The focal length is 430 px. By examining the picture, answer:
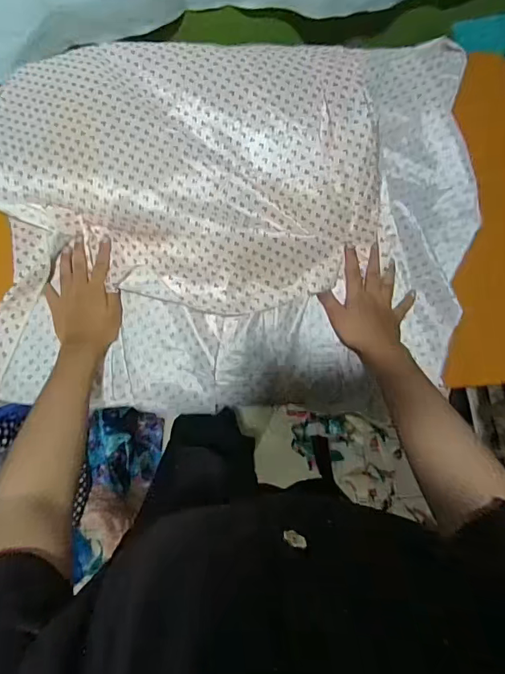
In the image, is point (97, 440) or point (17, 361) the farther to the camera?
point (97, 440)

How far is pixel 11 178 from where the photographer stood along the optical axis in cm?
46.0

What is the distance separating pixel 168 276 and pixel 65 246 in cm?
14.6

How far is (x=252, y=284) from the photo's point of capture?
0.57m

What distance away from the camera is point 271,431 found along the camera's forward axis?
1.33 m

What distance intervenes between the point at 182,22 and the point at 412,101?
415mm

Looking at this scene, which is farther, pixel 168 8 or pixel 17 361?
pixel 168 8

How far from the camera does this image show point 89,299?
1.746ft

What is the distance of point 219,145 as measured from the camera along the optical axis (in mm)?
547

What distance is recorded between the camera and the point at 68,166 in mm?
464

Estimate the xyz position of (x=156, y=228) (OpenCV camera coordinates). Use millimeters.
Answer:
(-120, -136, 507)

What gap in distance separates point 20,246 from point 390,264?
1.594 ft

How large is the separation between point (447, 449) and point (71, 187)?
0.49 meters

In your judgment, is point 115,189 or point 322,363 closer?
point 115,189

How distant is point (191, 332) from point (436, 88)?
0.48 m

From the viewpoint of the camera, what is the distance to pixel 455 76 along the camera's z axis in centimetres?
60.0

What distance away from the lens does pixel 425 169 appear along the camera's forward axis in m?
0.61

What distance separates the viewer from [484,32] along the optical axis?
0.72 m

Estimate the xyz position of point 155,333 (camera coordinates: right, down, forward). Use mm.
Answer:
(-133, -9, 573)

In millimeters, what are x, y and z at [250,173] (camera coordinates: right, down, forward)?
(-5, -222, 556)

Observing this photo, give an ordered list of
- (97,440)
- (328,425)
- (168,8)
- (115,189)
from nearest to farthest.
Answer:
(115,189), (168,8), (97,440), (328,425)

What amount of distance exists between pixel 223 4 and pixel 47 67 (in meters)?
0.32

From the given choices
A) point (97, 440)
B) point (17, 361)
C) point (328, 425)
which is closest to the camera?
point (17, 361)
